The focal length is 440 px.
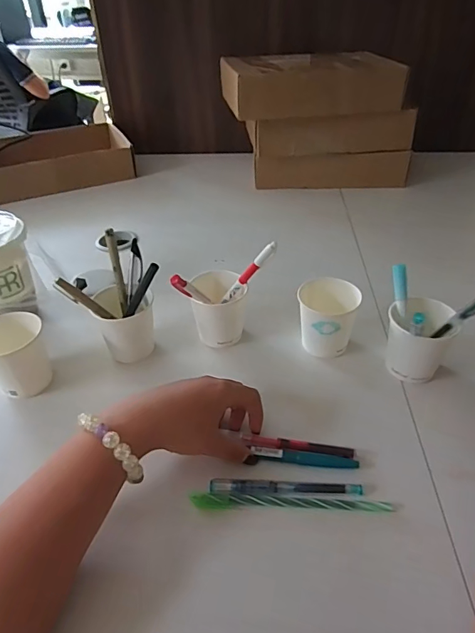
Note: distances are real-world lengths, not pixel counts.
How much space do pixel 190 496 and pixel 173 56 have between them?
899 millimetres

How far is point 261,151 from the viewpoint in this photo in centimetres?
82.2

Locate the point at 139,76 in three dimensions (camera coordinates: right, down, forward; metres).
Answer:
(-0.212, -0.520, 0.956)

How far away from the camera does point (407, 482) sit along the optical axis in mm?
387

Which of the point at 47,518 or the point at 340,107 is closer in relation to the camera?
the point at 47,518

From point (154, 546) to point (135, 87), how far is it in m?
0.936

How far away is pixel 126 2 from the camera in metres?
0.873

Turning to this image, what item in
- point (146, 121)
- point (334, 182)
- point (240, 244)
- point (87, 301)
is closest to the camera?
point (87, 301)

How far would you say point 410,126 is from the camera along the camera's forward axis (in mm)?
785

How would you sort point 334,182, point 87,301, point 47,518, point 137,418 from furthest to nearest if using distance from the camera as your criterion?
point 334,182 → point 87,301 → point 137,418 → point 47,518

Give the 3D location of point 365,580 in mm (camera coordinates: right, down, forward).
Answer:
(95, 196, 329)

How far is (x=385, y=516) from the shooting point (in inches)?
14.17

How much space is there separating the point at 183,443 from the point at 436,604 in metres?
0.214

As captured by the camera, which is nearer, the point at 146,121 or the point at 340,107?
the point at 340,107

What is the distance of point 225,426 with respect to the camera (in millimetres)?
438

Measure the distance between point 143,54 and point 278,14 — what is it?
0.951 feet

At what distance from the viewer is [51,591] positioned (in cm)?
29.6

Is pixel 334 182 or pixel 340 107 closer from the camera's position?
pixel 340 107

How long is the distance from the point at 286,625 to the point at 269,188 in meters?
0.734

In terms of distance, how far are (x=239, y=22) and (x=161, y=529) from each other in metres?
0.926

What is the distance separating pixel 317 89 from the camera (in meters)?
0.741

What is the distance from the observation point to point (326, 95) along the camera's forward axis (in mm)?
747

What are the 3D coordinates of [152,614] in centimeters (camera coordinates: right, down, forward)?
(-6.3, 22.0, 32.6)
